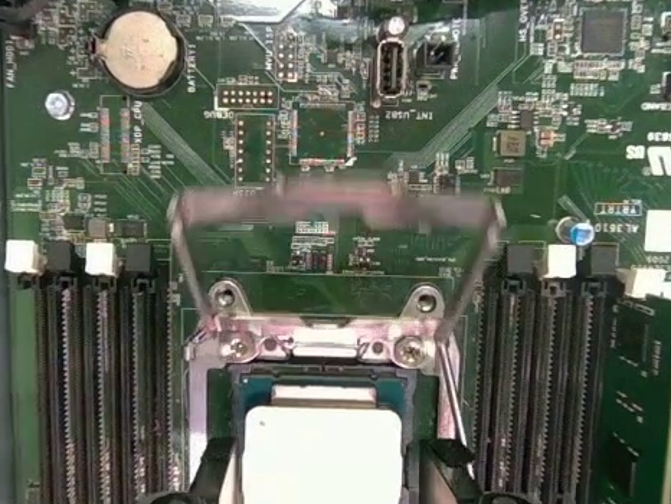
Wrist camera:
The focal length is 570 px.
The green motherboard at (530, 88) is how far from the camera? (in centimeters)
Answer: Roughly 15.9cm from the viewpoint.
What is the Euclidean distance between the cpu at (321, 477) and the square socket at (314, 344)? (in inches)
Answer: Somewhere around 1.4in.
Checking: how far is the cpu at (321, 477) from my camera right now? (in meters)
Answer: 0.158m from the camera.
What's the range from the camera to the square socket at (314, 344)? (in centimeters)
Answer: Looks like 15.9cm.
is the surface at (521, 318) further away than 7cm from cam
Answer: Yes
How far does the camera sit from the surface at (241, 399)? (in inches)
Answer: It's about 6.3in away.
